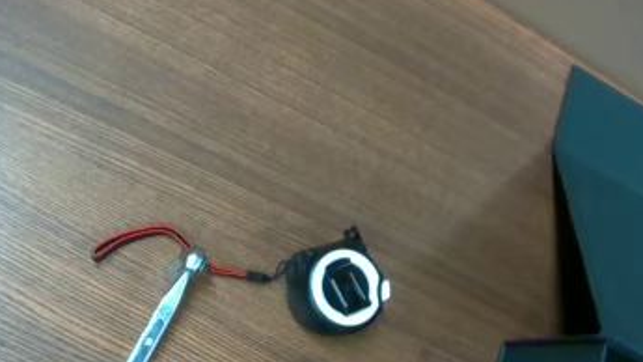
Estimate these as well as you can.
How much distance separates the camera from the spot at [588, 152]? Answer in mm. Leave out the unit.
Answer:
516
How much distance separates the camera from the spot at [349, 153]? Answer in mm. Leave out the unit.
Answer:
431
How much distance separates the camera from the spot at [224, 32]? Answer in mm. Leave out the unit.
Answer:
419
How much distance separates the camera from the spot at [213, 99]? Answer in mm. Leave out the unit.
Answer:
401
